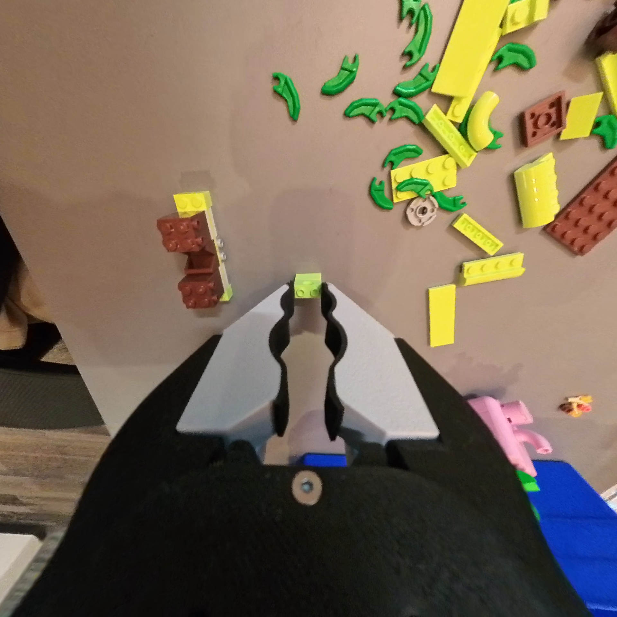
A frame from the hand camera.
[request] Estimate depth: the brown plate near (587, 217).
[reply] Estimated at 0.141 m.
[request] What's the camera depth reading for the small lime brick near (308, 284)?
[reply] 0.148 m or so.
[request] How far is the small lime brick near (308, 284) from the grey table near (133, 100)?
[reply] Estimated: 0.122 m.
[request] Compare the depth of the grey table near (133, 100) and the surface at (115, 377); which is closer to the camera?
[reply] The grey table near (133, 100) is closest.
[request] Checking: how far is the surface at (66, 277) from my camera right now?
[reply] 0.171 m, roughly.
